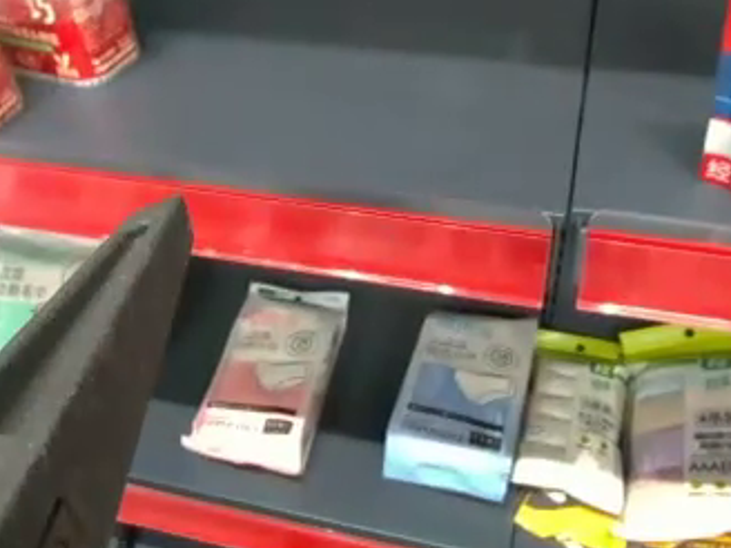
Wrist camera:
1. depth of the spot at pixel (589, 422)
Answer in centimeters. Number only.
69.1
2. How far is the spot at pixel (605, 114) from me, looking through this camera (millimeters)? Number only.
401
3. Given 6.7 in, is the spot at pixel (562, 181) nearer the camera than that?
No
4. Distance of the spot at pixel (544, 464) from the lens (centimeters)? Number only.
65.9
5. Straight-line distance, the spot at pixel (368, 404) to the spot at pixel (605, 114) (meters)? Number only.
0.444
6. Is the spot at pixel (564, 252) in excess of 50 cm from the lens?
No
